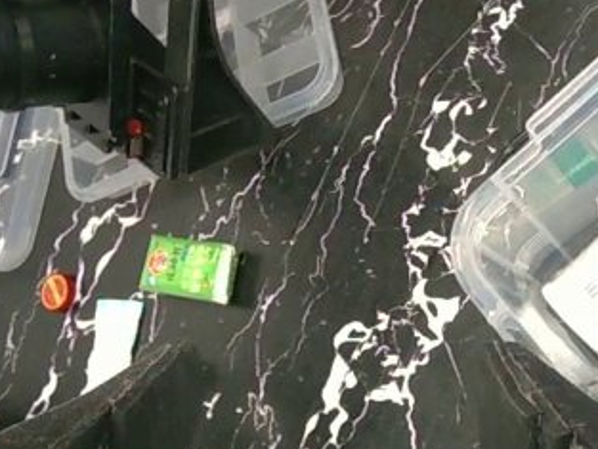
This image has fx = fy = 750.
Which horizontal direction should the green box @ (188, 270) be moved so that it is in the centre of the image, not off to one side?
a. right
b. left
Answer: a
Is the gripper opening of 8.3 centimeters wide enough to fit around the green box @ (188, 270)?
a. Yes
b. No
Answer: a
